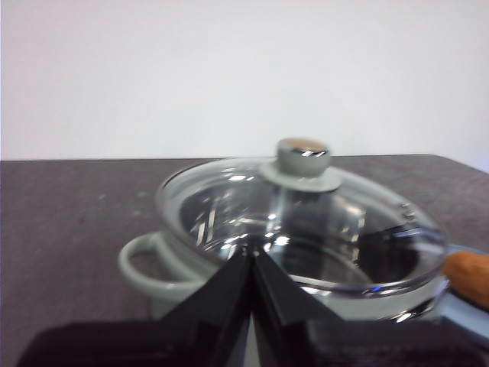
the lid knob seen at x=302, y=157 measured width (metres):
0.043
true distance the plate seen at x=471, y=317 to the lid knob seen at x=302, y=157 (metres):
0.302
